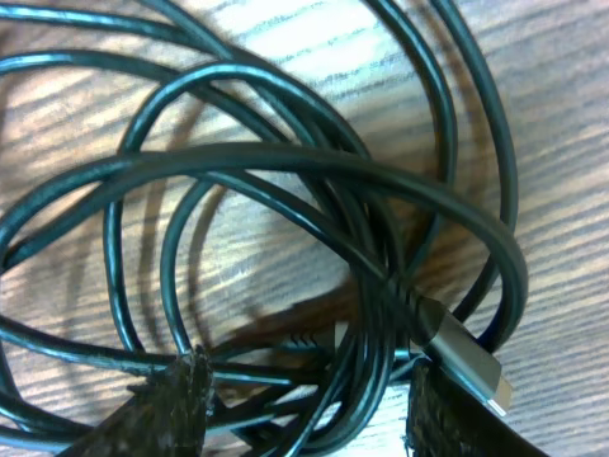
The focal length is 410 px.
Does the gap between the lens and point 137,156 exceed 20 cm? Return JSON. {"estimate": false}
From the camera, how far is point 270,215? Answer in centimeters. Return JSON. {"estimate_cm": 12.0}
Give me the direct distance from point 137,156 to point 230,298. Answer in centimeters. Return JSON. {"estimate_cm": 5.3}
